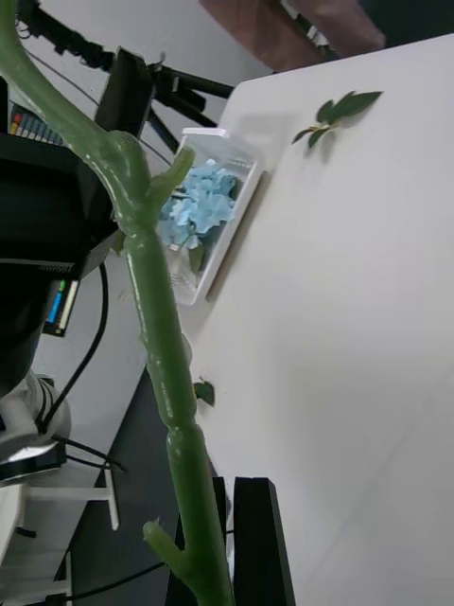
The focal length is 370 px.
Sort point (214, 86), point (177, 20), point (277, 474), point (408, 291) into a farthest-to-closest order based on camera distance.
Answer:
point (177, 20) → point (214, 86) → point (277, 474) → point (408, 291)

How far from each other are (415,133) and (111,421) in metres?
3.133

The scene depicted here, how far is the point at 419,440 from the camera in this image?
37.4 centimetres

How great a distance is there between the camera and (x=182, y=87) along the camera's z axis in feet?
3.579

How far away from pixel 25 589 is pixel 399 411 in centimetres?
441.1

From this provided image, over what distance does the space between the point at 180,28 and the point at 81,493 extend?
10.996 feet

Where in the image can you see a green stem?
(157, 341)

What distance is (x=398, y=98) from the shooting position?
0.512m

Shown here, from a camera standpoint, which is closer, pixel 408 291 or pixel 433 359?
pixel 433 359

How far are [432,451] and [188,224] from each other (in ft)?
2.003

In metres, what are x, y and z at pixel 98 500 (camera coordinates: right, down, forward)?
(-1.069, 1.700, 3.195)

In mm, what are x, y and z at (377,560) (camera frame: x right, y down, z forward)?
(160, 263, 378)

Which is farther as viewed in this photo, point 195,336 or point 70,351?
point 70,351

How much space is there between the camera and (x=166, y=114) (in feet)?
7.357

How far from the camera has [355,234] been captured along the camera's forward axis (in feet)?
1.695

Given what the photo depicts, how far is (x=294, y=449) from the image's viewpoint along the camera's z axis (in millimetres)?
509

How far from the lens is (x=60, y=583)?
3.319 metres

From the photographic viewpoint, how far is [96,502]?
322.6 cm
